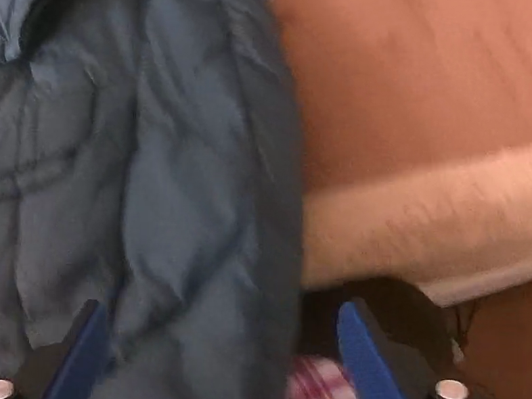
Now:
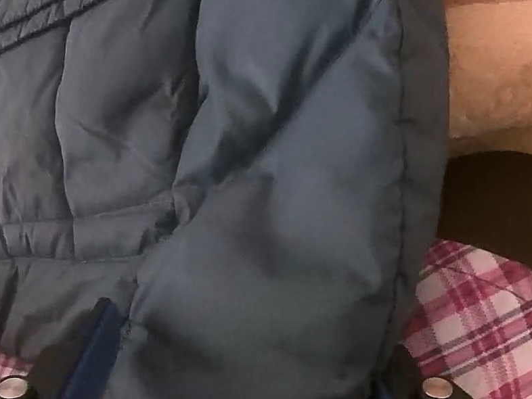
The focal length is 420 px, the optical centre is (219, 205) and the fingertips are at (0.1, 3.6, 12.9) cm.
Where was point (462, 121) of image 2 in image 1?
[324, 277]
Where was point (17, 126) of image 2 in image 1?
out of view
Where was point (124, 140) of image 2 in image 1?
[72, 303]
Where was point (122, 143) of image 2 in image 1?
[72, 306]
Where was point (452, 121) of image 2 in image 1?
[314, 282]
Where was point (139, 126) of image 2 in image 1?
[83, 294]
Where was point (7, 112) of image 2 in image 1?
out of view
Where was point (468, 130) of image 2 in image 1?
[330, 280]
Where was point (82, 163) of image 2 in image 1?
[40, 316]
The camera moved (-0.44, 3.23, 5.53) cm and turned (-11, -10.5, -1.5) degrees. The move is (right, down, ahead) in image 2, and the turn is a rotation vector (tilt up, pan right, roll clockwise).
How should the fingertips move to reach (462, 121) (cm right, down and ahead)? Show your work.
Same point in image 1: (324, 277)
Lens distortion: too large to triangulate
Depth by eye ≈ 13.8 cm
Right of the camera ≈ 9.3 cm
Down from the camera ≈ -3.2 cm
Offset = (right, down, depth) - fingertips = (9.3, -3.2, 13.8) - (0.1, 3.6, 12.9) = (9.2, -6.8, 0.9) cm
Between the fingers? no
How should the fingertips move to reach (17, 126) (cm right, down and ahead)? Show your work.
Same point in image 1: out of view, so can't triangulate
Depth by eye ≈ 15.6 cm
Right of the camera ≈ -8.3 cm
Down from the camera ≈ -3.3 cm
Offset = (right, down, depth) - fingertips = (-8.3, -3.3, 15.6) - (0.1, 3.6, 12.9) = (-8.4, -6.9, 2.7) cm
Between the fingers? no
